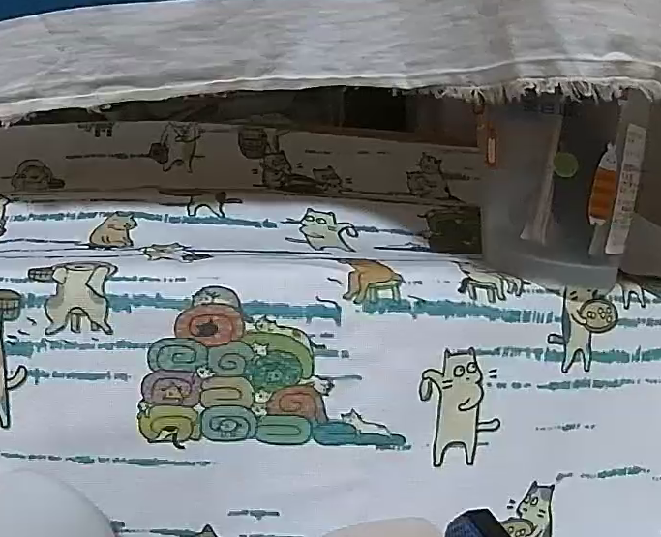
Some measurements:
Operator: If you measured straight from the spot at x=51, y=476 to the spot at x=484, y=372 with a ruler, what would you get?
Robot: 192 mm
Operator: Give me the range from the camera to the spot at x=455, y=456.
Robot: 254 mm
Operator: what is distance of the spot at x=484, y=372 to the camera
Robot: 257 mm
Operator: What distance separates the spot at x=242, y=378 from the camera?
Robot: 231 mm
